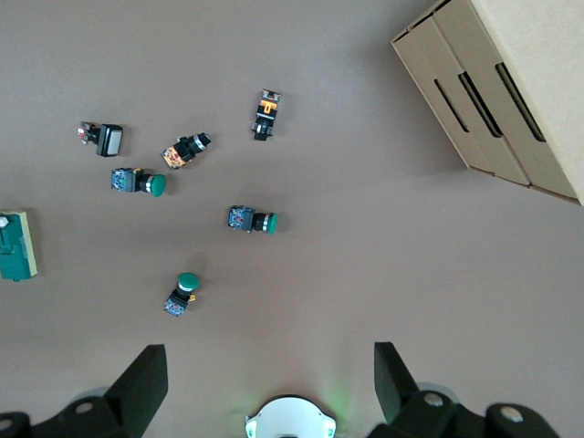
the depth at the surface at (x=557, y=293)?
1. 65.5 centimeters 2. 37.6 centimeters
1
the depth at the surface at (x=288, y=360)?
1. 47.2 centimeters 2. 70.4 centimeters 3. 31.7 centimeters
2
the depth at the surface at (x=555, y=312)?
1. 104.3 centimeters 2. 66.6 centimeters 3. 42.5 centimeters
2
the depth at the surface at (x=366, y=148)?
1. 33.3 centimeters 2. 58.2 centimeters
2
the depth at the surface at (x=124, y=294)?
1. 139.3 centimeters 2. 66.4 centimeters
2
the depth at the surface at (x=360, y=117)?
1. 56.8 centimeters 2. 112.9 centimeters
1
